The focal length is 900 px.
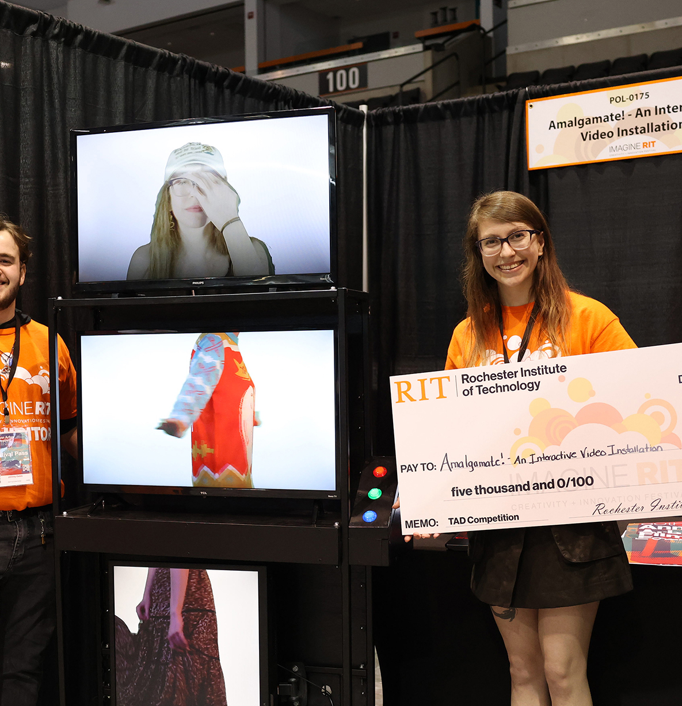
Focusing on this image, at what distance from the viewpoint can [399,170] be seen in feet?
12.0

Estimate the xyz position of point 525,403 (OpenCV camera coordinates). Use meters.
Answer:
(0.41, 0.11, 2.00)

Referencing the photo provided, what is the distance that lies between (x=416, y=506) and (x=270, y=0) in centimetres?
810

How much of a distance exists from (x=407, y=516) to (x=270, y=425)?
404 mm

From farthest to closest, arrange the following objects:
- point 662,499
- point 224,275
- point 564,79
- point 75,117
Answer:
point 564,79 > point 75,117 > point 224,275 > point 662,499

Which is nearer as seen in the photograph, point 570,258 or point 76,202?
point 76,202

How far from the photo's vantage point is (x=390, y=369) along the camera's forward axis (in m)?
3.67

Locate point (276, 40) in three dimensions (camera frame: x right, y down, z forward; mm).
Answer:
(-660, -3179, 9301)

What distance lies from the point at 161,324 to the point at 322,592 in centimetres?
85

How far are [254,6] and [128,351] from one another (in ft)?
25.0

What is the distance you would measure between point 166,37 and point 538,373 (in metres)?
9.02

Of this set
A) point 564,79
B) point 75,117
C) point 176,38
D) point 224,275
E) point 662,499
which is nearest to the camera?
point 662,499

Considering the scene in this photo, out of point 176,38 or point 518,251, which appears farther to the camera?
point 176,38

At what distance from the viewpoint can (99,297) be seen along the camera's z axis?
230 centimetres

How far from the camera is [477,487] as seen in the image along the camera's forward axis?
1995 millimetres

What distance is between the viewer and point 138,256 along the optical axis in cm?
232

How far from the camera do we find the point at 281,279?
223cm

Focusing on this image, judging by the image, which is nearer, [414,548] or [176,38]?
[414,548]

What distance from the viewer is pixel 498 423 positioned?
2.01 m

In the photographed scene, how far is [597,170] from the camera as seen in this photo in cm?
334

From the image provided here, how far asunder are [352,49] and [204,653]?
7634 millimetres

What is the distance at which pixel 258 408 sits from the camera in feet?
7.15

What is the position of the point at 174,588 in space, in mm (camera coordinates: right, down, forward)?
(-425, 602, 2268)
